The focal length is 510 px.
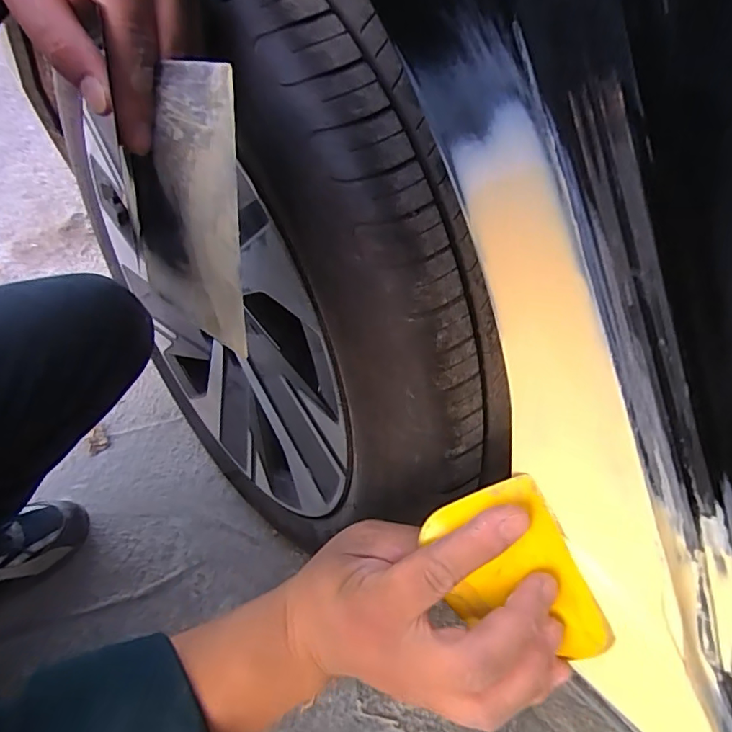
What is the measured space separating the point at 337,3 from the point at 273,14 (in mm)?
39

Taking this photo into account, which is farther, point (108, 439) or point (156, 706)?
point (108, 439)

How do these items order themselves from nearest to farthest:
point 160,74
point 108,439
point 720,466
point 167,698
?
point 720,466
point 160,74
point 167,698
point 108,439

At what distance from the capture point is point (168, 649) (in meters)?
0.30

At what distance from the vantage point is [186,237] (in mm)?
280

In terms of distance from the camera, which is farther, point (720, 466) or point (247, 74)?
point (247, 74)

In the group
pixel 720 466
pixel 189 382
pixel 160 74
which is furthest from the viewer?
pixel 189 382

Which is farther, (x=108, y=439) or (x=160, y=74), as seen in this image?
(x=108, y=439)

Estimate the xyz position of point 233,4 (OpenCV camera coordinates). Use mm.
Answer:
(-74, -201, 284)

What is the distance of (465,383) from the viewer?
31.6 centimetres

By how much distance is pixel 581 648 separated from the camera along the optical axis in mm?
254

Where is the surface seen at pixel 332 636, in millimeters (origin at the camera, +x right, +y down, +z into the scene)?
(-17, 137, 258)

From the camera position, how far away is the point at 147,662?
0.965ft

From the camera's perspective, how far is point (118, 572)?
0.68 meters

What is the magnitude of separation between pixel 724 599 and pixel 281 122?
0.31m

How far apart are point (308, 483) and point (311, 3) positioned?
1.328 feet

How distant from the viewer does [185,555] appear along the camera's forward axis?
0.70 m

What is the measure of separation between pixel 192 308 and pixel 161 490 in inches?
22.06

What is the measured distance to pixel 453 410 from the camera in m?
0.32

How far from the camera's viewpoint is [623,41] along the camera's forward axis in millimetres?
144

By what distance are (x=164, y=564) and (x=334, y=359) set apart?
50.0 centimetres

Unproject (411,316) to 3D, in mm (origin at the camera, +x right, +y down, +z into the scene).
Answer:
(26, -28, 292)

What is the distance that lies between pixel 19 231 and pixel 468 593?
1542mm
